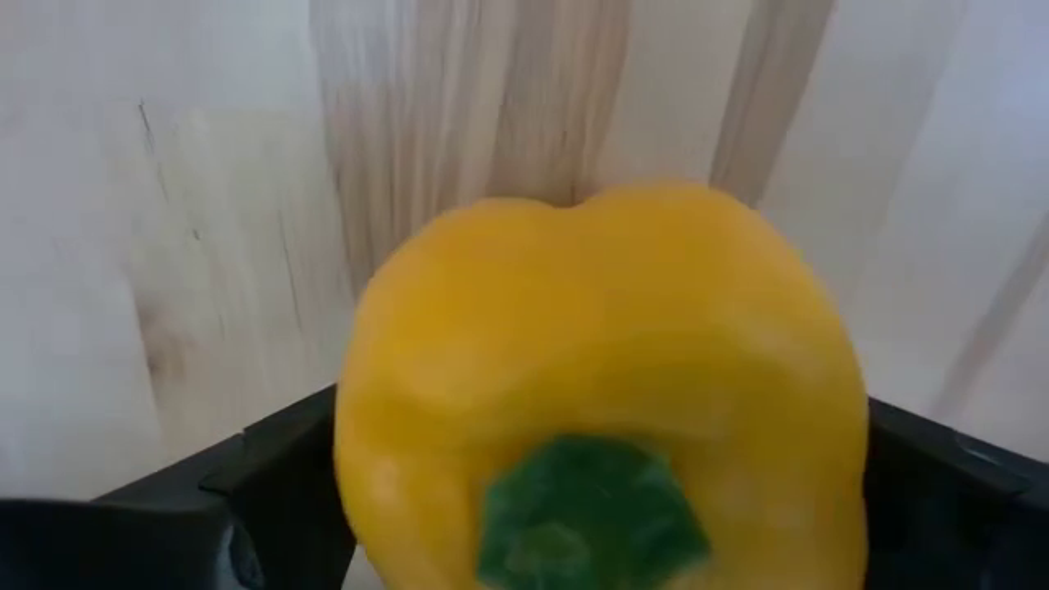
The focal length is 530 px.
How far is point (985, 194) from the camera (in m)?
0.12
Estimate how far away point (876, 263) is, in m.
0.13
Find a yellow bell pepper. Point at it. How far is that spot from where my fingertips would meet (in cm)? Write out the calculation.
Where the fingertips would meet: pixel (579, 393), depth ≈ 11.0 cm
Yellow bell pepper: pixel (602, 385), depth ≈ 6.4 cm
Ahead = object depth − fingertip depth = 6.4 − 11.0 = -4.6 cm
Right of the fingertips ≈ -0.1 cm
Down from the fingertips ≈ -0.9 cm
Straight-line distance = √(ahead² + right² + down²) = √((-4.6)² + (-0.1)² + (-0.9)²) = 4.7 cm
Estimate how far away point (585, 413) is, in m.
0.07
